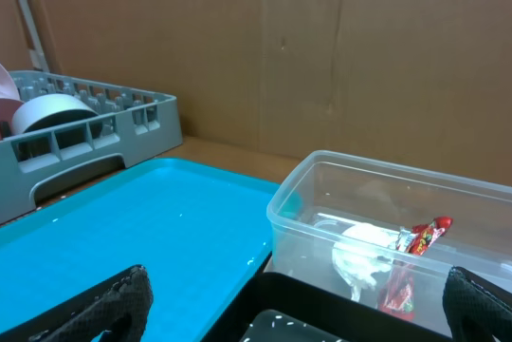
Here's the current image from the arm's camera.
Is the teal plastic tray at pixel [171, 218] right of the gripper or left of it?
left
Along the tool's pointing axis, how far past the tip is the teal plastic tray at pixel [171, 218] in cm? Roughly is fine. Digits only.
29
